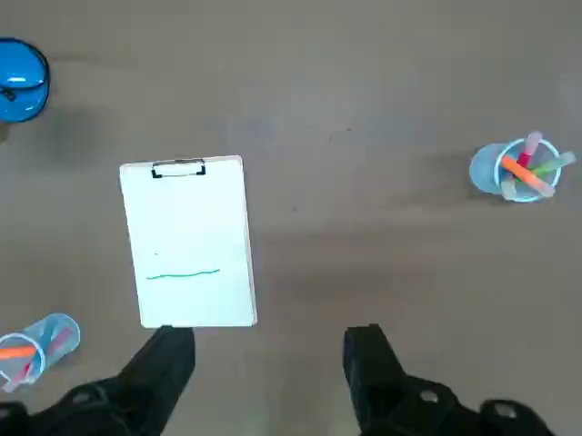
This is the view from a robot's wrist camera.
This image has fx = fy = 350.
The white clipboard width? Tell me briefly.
Looks like 0.217 metres.
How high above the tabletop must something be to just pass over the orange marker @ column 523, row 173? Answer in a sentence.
Its top is 0.108 metres up.
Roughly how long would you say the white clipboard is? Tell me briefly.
around 0.307 metres
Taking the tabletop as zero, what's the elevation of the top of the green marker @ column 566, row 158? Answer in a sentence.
Its top is 0.106 metres up.
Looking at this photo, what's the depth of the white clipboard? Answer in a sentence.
Its depth is about 0.624 metres.
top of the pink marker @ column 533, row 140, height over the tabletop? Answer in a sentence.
It reaches 0.120 metres.
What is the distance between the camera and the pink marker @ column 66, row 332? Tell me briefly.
Estimated at 0.655 metres.
